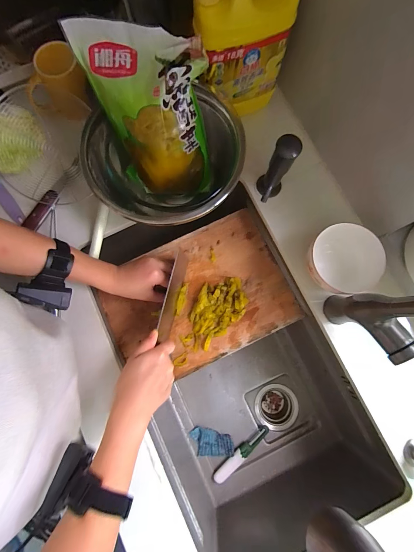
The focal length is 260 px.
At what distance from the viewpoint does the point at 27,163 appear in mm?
483

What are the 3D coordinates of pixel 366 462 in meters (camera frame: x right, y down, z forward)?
(0.315, 0.369, 0.519)

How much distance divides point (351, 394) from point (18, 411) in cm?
50.0

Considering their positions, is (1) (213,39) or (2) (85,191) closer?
(1) (213,39)

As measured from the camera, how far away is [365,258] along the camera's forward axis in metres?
0.427

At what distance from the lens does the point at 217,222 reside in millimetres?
537

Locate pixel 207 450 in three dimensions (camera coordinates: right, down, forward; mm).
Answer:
(1, 401, 601)

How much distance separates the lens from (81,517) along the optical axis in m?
0.269

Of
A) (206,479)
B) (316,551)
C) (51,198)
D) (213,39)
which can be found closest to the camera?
(316,551)

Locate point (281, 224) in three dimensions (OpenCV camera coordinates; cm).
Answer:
(13.8, -9.6, 48.6)

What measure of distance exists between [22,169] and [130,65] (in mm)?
295

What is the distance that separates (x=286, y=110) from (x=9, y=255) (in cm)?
53.2

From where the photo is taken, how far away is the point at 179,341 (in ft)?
1.624

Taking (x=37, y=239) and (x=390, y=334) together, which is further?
(x=37, y=239)

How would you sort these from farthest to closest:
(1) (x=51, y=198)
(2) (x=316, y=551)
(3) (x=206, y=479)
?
(3) (x=206, y=479), (1) (x=51, y=198), (2) (x=316, y=551)

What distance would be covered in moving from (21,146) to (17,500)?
0.520m

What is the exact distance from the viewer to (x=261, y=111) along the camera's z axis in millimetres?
503

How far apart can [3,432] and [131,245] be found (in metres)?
0.438

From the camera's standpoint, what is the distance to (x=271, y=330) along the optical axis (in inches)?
19.79

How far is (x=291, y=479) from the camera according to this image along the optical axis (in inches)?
22.20

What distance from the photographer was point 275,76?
17.54 inches

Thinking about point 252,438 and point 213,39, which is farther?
point 252,438

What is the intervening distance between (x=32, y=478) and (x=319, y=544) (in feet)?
1.049
